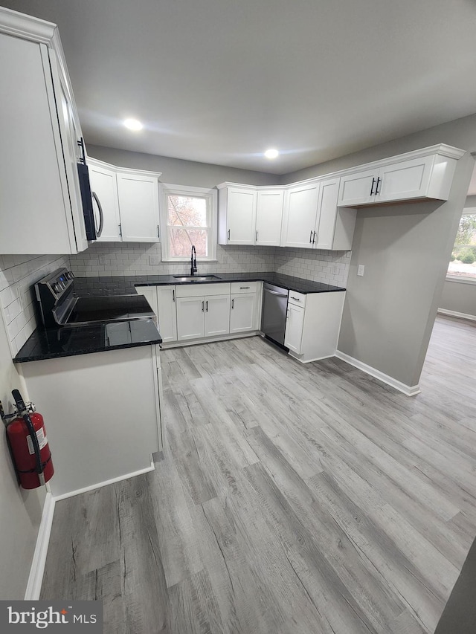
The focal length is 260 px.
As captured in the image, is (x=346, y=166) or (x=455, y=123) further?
(x=346, y=166)

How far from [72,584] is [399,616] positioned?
1462mm

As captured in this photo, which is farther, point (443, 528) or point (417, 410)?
point (417, 410)

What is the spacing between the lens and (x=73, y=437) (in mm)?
1544

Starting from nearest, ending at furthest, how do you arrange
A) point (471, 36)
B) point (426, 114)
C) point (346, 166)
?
point (471, 36) → point (426, 114) → point (346, 166)

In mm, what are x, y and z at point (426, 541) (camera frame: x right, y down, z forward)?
(1040, 1239, 1454)

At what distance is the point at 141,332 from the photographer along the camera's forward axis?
170 cm

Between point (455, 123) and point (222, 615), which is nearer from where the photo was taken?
point (222, 615)

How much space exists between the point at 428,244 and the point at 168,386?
9.72 feet

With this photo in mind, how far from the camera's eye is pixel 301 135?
273cm

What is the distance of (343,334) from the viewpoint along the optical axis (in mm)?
3592

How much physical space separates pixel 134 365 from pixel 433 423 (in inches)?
104

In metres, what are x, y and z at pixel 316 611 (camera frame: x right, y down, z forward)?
(0.34, 1.29, 1.15)

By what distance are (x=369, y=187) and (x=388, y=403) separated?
7.28 ft

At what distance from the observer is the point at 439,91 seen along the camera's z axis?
186 cm

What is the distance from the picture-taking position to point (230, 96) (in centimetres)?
204

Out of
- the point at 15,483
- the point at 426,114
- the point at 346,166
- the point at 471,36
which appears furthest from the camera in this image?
the point at 346,166

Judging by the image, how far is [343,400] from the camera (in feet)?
8.79

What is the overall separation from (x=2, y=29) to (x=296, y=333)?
3227 millimetres

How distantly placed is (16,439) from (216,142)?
320 centimetres

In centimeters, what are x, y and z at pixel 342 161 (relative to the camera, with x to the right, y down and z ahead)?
(133, -198, 336)

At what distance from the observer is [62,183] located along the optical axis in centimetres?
119

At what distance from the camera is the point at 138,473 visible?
5.91 feet
